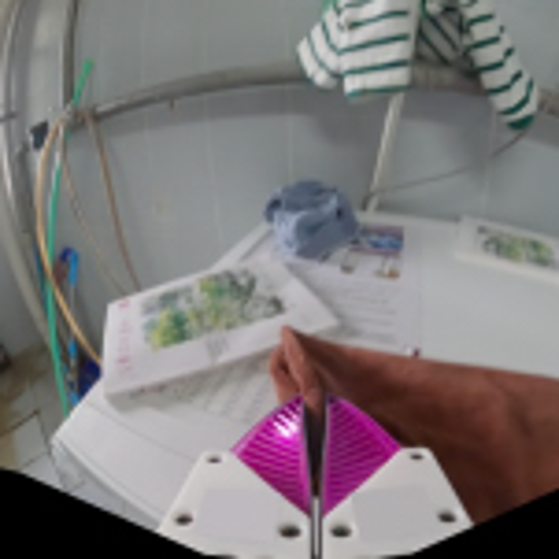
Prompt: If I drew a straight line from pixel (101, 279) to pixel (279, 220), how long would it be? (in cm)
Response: 97.1 cm

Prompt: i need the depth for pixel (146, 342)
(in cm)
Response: 30.6 cm

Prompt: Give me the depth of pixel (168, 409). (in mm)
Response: 247 mm

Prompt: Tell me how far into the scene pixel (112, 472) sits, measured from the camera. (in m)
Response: 0.189 m

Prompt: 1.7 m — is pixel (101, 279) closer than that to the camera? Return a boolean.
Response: True

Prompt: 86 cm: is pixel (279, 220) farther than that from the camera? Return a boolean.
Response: False

